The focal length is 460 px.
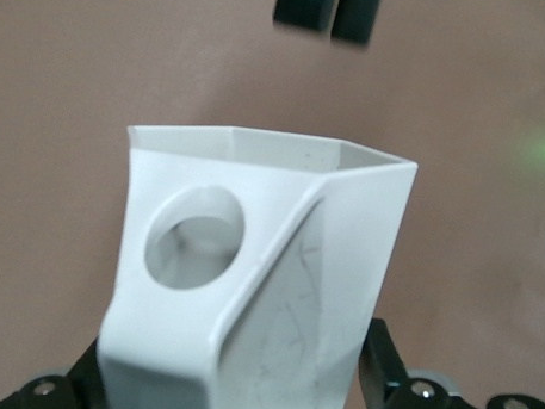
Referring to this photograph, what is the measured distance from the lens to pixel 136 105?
55.0 cm

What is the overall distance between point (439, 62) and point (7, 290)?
640 millimetres

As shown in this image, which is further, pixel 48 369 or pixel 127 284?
pixel 48 369

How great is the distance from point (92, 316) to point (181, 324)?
45.9 cm

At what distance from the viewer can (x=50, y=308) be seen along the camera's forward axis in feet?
1.615

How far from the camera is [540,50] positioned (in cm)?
74.6

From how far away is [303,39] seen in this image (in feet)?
2.058

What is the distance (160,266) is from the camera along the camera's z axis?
0.099 meters

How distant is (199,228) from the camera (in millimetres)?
106

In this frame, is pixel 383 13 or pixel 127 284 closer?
pixel 127 284

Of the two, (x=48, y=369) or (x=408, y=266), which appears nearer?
(x=48, y=369)

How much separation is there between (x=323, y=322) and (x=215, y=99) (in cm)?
49.1

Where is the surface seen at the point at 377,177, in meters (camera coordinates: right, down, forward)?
(0.027, -0.007, 0.117)

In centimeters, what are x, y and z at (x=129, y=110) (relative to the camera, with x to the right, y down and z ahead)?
(-17.1, -11.3, 54.7)

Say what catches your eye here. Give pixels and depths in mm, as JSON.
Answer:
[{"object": "cup", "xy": [248, 292], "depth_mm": 95}]

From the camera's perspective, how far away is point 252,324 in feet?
0.339

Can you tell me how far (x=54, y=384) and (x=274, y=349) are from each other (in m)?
0.054

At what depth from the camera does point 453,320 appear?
2.033 feet
